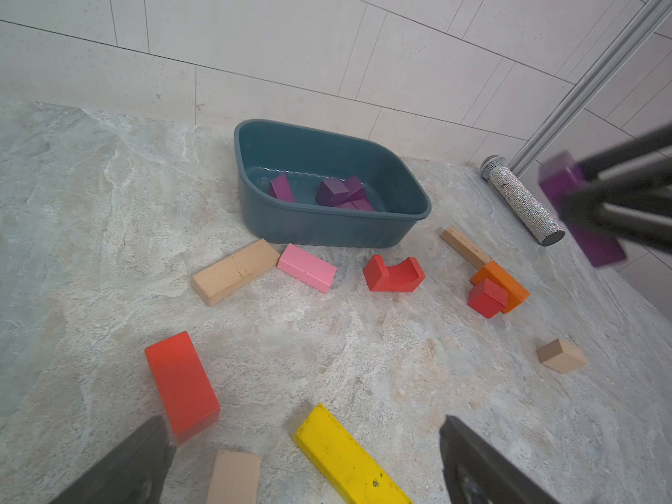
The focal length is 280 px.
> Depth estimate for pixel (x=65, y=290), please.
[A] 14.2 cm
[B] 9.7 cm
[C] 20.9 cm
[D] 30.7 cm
[C]
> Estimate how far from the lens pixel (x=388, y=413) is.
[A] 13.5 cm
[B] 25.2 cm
[B]
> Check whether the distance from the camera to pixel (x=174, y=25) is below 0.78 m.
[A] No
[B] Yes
[B]
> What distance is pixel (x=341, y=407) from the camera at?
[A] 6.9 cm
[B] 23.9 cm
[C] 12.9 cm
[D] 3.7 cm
[B]
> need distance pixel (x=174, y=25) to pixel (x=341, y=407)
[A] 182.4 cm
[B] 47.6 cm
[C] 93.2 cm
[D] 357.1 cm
[B]
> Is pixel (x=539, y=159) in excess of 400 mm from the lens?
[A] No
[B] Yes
[B]
